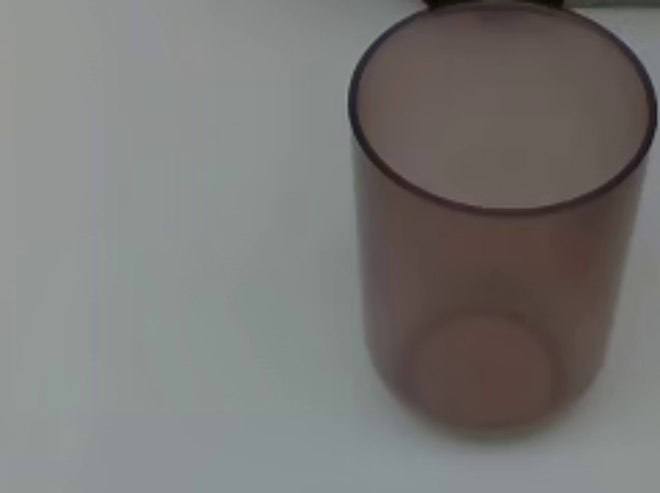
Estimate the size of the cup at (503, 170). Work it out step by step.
Physical size ≈ 10.8 cm
Opposite edges: (503, 4), (503, 431)
Size in pixels = 431 − 4 = 427 px
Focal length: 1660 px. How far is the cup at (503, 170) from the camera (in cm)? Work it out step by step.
Distance from the camera = focal length × physical size / size in pixels = 1660 × 10.8 / 427 = 42.0 cm
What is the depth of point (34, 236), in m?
0.468
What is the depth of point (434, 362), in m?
0.409
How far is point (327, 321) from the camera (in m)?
0.457
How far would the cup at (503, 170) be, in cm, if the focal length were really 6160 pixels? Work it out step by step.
Distance from the camera = focal length × physical size / size in pixels = 6160 × 10.8 / 427 = 155.8 cm
